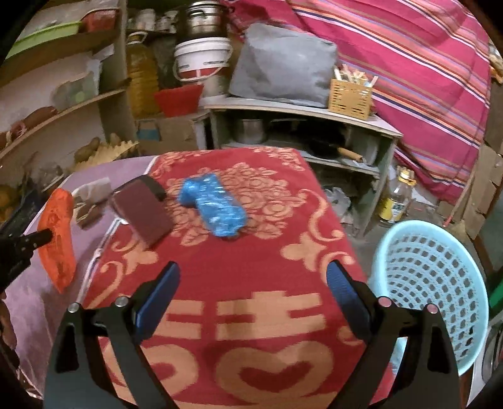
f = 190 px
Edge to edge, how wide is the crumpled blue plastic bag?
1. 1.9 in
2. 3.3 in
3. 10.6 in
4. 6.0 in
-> 1.
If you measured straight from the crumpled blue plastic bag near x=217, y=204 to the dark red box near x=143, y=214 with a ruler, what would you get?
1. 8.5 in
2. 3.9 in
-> 2.
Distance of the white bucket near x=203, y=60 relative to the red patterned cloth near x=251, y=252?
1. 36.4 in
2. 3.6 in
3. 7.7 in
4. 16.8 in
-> 1.
